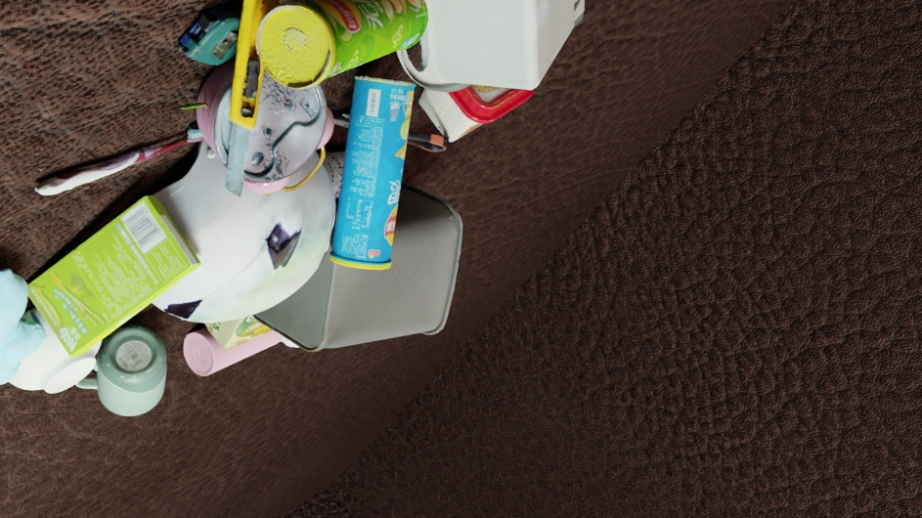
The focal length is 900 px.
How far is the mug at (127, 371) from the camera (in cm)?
111.3
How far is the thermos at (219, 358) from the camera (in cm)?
133.7
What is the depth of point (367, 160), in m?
0.973
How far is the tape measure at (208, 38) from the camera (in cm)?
76.8
